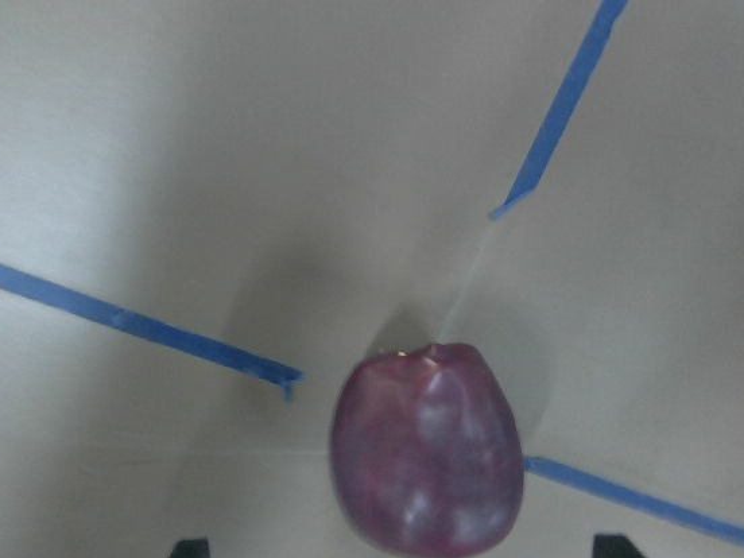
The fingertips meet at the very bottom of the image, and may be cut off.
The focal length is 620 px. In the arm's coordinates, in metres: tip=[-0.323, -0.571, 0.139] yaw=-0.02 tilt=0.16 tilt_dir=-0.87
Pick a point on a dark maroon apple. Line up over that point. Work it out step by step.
Dark maroon apple: at (423, 445)
Going straight down, the gripper lands at: (350, 396)
Error right in the picture ≈ 0.026 m
Error up in the picture ≈ -0.012 m
Picture right, in the arm's axes = (cos(yaw), sin(yaw)) = (cos(-0.02), sin(-0.02)) = (1.000, -0.020)
Picture up, in the arm's axes = (-sin(yaw), cos(yaw)) = (0.020, 1.000)
Move = error right × picture right + error up × picture up = 0.026 × (1.000, -0.020) + (-0.012) × (0.020, 1.000) = (0.026, -0.013) m
Goal = tip + move = (-0.323, -0.571) + (0.026, -0.013) = (-0.297, -0.584) m
Distance to move = √(0.026² + (-0.013)²) = 0.029 m
Already lined up (within 0.02 m)? 0.029 ≥ 0.02, so no
